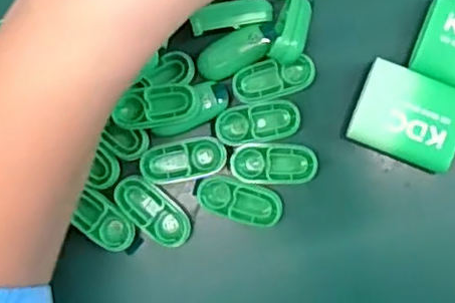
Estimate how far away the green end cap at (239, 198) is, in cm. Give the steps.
Endpoints: (196, 188), (282, 214)
Physical size ≈ 3.6 cm
Apparent size = √((282 - 196)² + (214 - 188)²) = 90 px
Focal length ≈ 650 px
Distance = focal length × physical size / apparent size = 650 × 3.6 / 90 = 26.0 cm
